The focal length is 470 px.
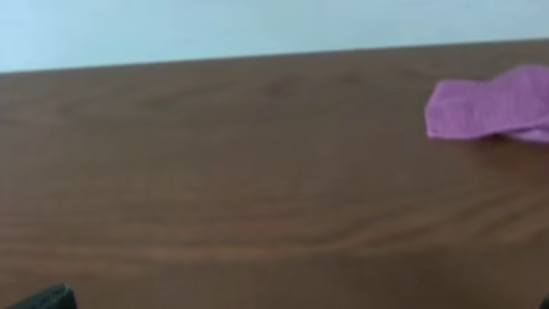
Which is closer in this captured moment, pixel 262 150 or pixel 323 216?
pixel 323 216

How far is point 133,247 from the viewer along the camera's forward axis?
373 mm

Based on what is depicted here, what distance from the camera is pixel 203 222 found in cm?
38.9

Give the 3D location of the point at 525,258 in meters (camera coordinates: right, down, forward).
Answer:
(0.184, 0.076, 0.332)

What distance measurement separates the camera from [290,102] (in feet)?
1.732

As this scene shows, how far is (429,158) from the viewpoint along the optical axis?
43.2 centimetres

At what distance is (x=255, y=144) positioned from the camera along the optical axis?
46.9 centimetres

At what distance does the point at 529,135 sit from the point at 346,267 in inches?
9.00

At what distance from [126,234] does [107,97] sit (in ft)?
0.775

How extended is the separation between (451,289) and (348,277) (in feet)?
0.234

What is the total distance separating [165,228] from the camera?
0.386m

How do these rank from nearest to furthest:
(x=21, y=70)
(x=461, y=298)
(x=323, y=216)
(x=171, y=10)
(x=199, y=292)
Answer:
1. (x=461, y=298)
2. (x=199, y=292)
3. (x=323, y=216)
4. (x=171, y=10)
5. (x=21, y=70)

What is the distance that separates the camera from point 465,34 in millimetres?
625

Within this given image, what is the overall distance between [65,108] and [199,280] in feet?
1.038

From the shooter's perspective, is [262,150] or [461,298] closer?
[461,298]

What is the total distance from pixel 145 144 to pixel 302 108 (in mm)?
169

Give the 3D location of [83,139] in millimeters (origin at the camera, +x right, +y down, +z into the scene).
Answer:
(-197, -15, 499)

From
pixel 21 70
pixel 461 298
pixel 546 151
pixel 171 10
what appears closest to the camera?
pixel 461 298

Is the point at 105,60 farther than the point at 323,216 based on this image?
Yes

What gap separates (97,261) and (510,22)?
58.0 cm

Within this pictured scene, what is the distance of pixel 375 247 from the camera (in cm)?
35.3

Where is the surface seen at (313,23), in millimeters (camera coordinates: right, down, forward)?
(53, -173, 623)

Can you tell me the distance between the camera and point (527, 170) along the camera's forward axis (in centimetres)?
40.8
